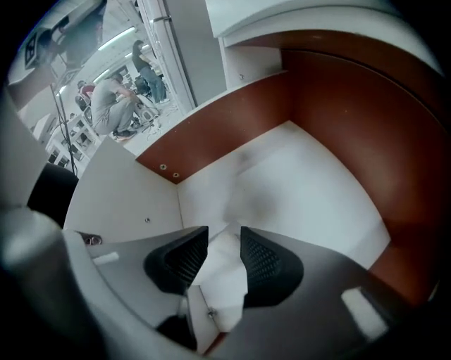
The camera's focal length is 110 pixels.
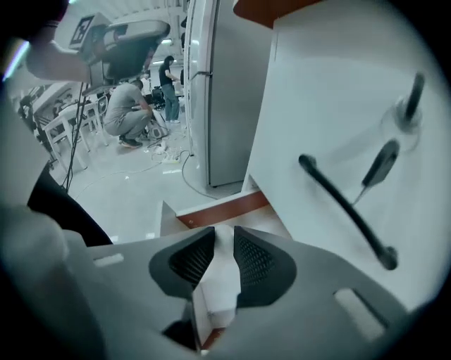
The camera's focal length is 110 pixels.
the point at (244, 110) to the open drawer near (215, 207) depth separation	23.4 centimetres
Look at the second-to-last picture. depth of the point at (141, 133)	107.5 centimetres
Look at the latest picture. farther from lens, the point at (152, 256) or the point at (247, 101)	the point at (247, 101)
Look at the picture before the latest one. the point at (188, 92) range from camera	36.9 centimetres
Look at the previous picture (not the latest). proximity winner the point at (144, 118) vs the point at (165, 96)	the point at (144, 118)
